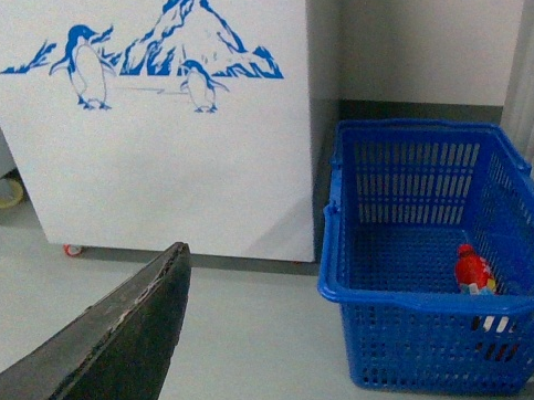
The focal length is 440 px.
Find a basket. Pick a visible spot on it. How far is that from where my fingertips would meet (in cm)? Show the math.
Where the fingertips would meet: pixel (366, 259), depth ≈ 10.0 cm
Basket: pixel (419, 334), depth ≈ 57.6 cm
Ahead = object depth - fingertip depth = 57.6 - 10.0 = 47.6 cm
Right of the fingertips ≈ 10.7 cm
Down from the fingertips ≈ 20.5 cm
Straight-line distance = √(ahead² + right² + down²) = √(47.6² + 10.7² + 20.5²) = 52.9 cm
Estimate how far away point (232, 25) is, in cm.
59.5
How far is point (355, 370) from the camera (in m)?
0.637
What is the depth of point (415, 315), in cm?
54.8
